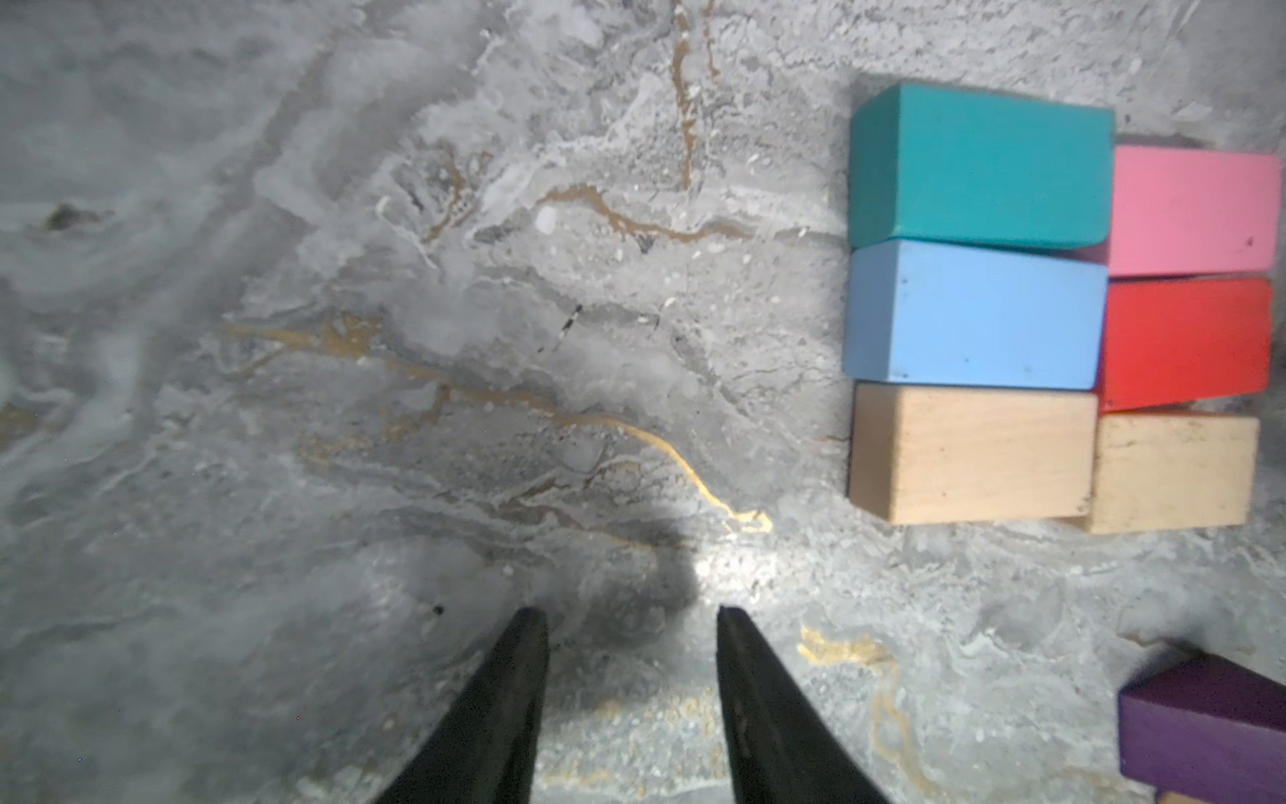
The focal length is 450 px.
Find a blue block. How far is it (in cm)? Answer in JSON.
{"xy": [958, 313], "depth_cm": 9.8}
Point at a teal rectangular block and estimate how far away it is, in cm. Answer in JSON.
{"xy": [980, 169], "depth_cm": 9.7}
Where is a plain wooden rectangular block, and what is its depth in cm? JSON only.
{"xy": [958, 453], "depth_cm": 10.1}
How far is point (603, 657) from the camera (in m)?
0.102
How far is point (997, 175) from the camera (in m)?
0.098
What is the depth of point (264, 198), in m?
0.081
